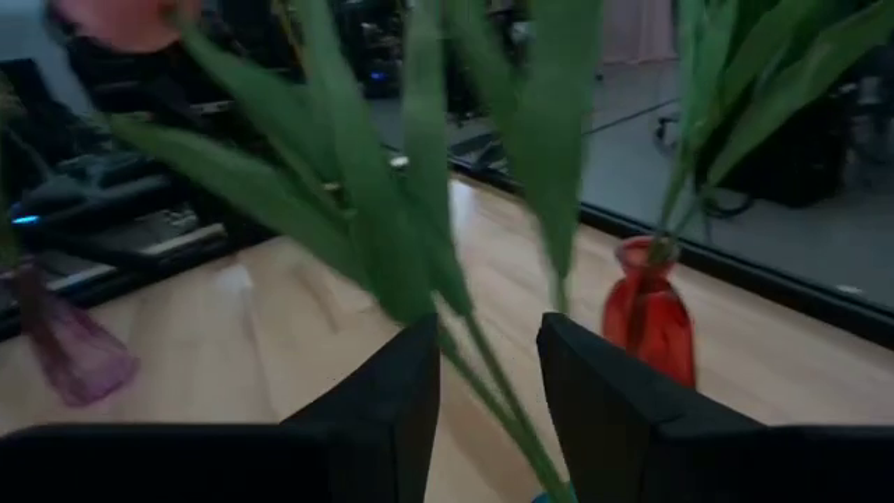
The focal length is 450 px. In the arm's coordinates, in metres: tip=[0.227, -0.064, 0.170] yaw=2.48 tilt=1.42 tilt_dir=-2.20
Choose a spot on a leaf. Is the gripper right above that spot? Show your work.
Leaf: pixel (383, 232)
Spot straight below the gripper: below the image
Error right in the image ~ -0.022 m
Error up in the image ~ 0.014 m
Image right, in the arm's axes = (cos(yaw), sin(yaw)) = (cos(2.48), sin(2.48)) = (-0.789, 0.614)
Image up, in the arm's axes = (-sin(yaw), cos(yaw)) = (-0.614, -0.789)
Move = error right * image right + error up * image up = -0.022 * (-0.789, 0.614) + 0.014 * (-0.614, -0.789) = (0.009, -0.025) m
Target = tip + move = (0.227, -0.064) + (0.009, -0.025) = (0.236, -0.089) m
Length of the move = sqrt(0.009**2 + (-0.025)**2) = 0.027 m
Lined up (within 0.02 m)? 0.027 >= 0.02, so no
